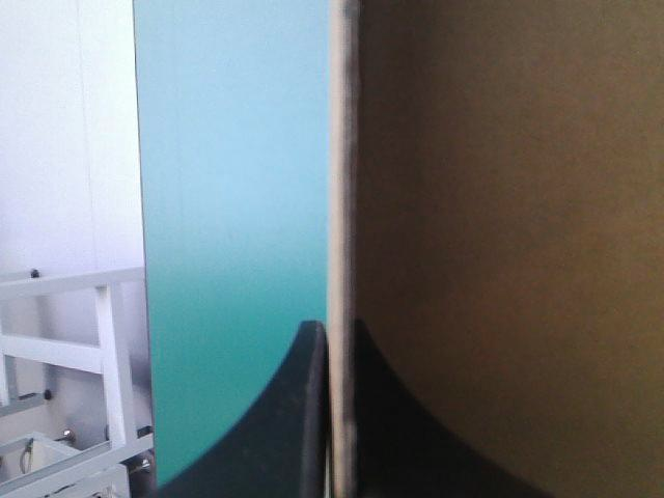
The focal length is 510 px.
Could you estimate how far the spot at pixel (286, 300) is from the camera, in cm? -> 33.9
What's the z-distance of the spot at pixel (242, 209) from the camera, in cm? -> 36.0
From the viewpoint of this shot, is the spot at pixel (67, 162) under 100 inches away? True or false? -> true
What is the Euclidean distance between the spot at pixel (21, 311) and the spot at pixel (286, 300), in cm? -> 171.3
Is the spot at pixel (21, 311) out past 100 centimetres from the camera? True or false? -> true
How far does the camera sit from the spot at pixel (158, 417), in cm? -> 43.6
